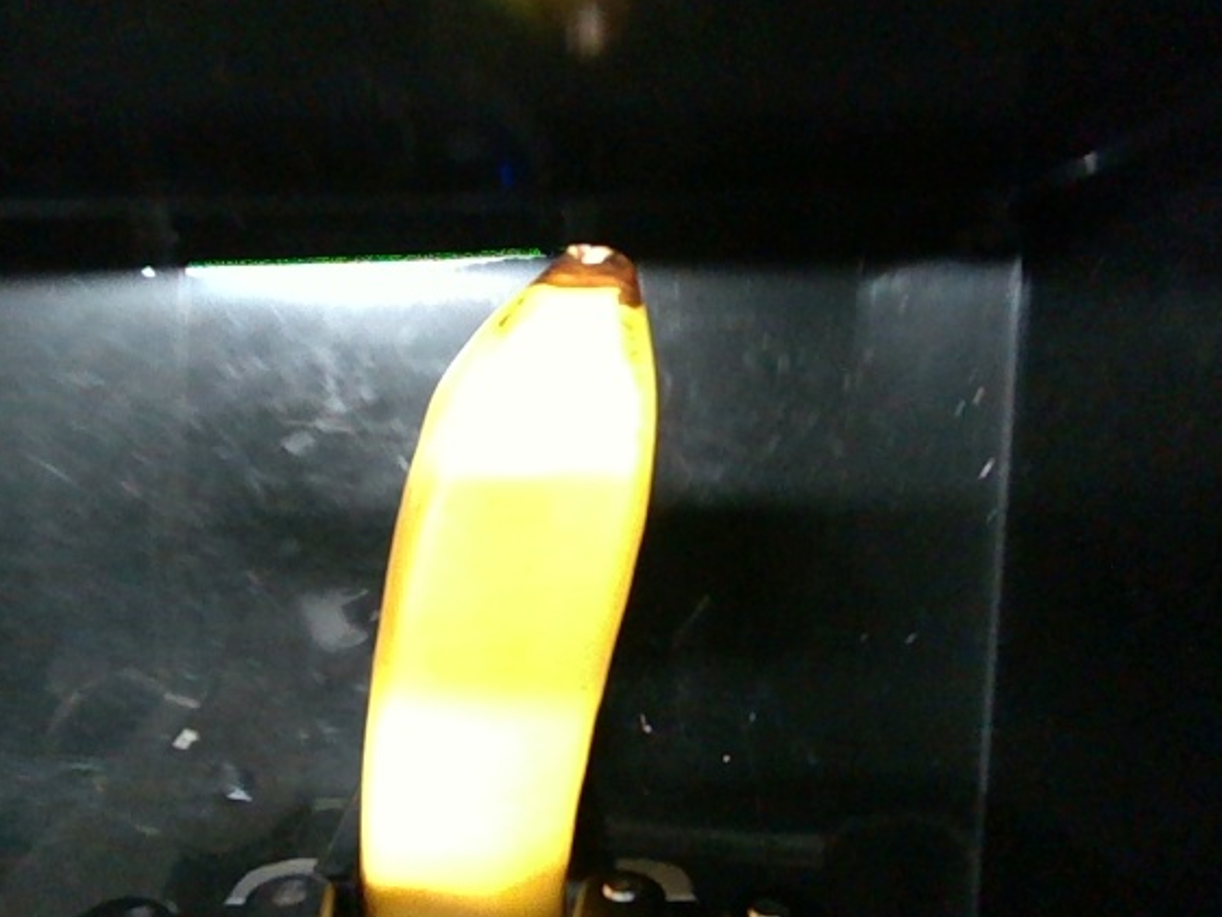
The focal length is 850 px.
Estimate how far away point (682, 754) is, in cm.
16.3
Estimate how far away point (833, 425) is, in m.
0.15
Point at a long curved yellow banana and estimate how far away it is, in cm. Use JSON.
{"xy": [521, 510], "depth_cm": 11.3}
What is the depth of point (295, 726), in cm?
16.3
